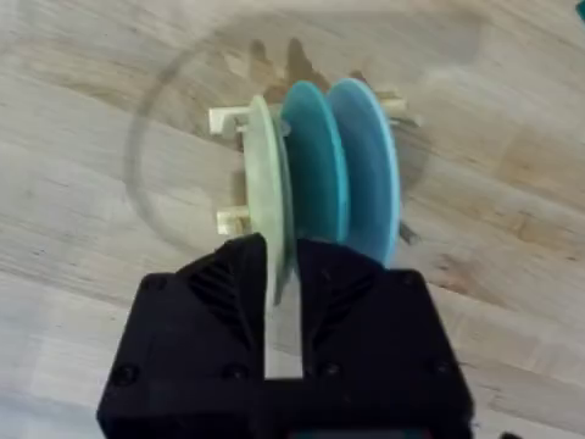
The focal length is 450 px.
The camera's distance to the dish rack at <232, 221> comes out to 296 mm.
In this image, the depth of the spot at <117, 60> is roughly 269 mm.
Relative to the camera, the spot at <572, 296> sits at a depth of 370 mm.
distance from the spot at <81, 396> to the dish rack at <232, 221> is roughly 188 mm
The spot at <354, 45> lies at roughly 285 mm from the camera.
